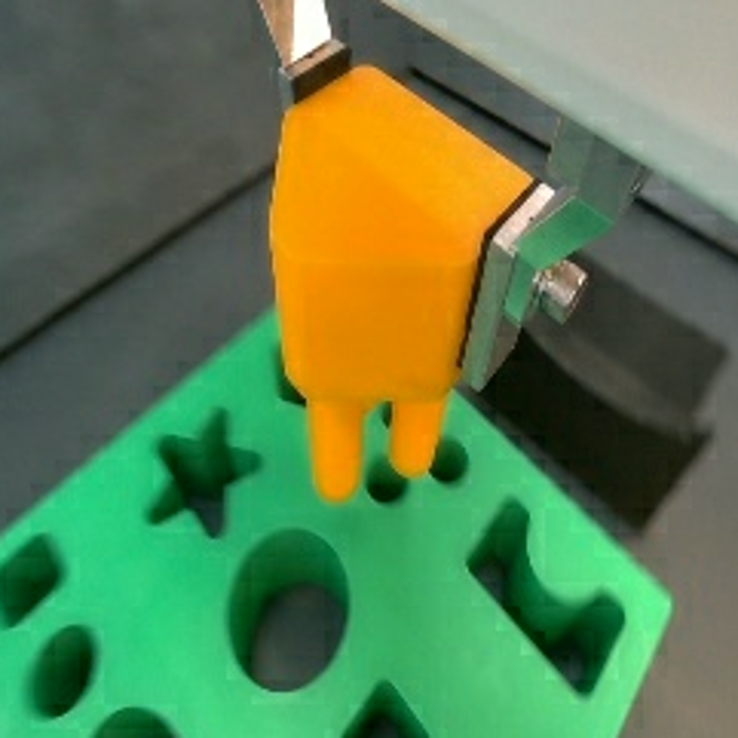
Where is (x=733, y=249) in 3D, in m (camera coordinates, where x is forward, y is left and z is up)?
(0.390, -0.298, 0.073)

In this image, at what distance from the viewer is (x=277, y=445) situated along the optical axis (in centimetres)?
24.2

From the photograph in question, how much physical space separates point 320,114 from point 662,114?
0.090 meters

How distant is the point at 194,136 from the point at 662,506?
1.342 ft

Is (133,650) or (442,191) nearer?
(442,191)

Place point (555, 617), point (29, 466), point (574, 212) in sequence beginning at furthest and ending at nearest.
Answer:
point (29, 466), point (555, 617), point (574, 212)

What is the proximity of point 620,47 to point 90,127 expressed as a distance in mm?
395

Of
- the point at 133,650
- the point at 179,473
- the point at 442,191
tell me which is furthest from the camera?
the point at 179,473

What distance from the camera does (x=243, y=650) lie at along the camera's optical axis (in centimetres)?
22.3

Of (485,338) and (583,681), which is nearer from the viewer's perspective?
(485,338)

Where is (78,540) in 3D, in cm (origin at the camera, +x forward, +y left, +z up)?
(21.6, 13.3, -5.9)

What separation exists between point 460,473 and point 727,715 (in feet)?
0.494

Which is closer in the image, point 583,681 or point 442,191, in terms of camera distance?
point 442,191

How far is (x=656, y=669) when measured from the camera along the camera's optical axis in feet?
0.788

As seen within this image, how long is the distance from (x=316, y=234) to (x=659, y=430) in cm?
20.4

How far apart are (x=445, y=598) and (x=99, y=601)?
14.8cm

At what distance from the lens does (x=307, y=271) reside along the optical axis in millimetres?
110

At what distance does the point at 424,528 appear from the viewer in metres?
0.221

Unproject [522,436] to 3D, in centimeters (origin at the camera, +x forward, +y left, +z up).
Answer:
(30.5, -9.7, -3.2)

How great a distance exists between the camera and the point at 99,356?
336 mm

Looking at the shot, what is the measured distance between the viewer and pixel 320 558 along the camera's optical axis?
0.766ft

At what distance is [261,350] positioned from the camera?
273 mm

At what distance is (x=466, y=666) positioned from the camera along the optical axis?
0.193m
